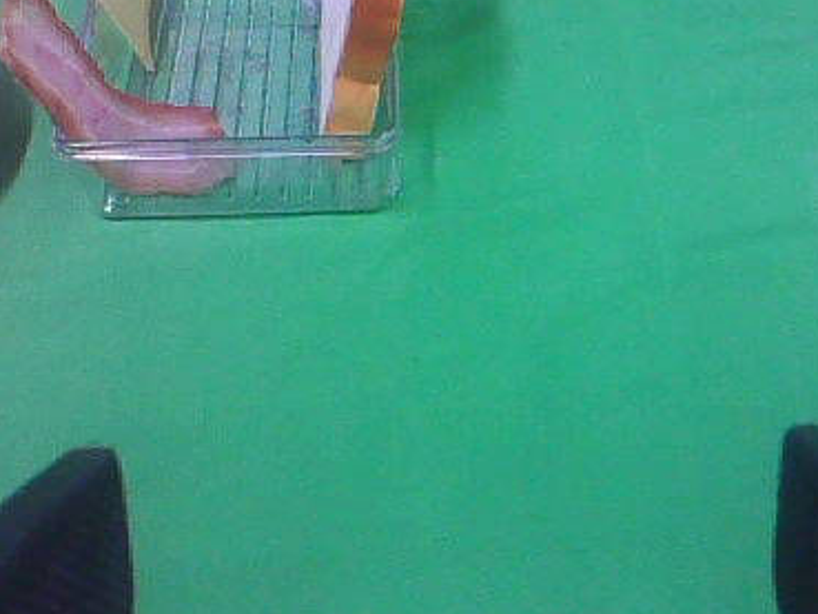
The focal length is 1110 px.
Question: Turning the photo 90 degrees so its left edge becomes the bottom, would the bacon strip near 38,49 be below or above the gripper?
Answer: below

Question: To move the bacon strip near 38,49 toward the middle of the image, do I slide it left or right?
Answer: right

